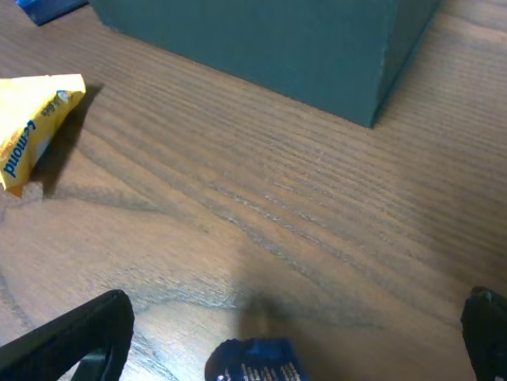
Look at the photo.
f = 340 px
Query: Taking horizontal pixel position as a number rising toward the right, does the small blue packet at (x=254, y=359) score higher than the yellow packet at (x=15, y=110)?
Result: Yes.
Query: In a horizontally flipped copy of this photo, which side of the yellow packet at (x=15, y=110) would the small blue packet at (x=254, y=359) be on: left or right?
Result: Left.
